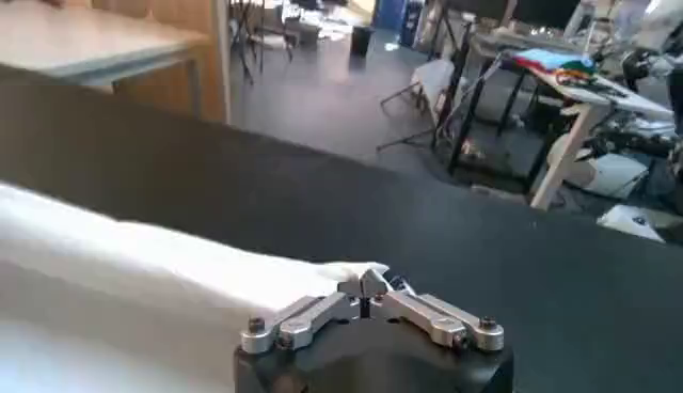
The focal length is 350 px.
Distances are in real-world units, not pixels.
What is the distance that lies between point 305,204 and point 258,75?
361.8cm

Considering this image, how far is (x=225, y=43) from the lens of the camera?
1.122 m

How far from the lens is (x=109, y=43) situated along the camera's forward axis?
36.33 inches

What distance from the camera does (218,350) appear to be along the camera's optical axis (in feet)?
0.820

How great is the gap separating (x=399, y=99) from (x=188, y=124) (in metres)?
3.419

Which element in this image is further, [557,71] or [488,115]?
[488,115]

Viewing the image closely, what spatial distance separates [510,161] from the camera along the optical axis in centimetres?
273.7

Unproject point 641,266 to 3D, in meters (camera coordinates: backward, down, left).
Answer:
(-0.437, 0.083, -0.379)

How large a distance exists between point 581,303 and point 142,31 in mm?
1318

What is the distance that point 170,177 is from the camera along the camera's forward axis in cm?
44.9

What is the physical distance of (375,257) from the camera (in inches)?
14.94

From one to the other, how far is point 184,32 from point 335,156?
3.082ft

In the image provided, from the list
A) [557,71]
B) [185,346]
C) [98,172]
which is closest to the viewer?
[185,346]

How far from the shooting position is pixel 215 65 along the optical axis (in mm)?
1102

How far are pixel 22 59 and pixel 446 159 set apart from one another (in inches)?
93.17

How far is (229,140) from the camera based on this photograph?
0.557 metres

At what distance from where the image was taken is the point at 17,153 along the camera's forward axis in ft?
1.456

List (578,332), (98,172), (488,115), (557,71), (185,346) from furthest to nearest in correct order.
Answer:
(488,115)
(557,71)
(98,172)
(578,332)
(185,346)

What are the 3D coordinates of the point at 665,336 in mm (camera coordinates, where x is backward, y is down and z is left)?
(-345, 136, -322)

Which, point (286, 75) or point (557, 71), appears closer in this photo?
point (557, 71)

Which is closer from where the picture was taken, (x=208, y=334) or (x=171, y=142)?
(x=208, y=334)

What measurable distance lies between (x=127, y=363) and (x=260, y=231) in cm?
17.8

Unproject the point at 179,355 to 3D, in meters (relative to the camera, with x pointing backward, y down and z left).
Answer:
(-0.249, 0.111, 0.118)
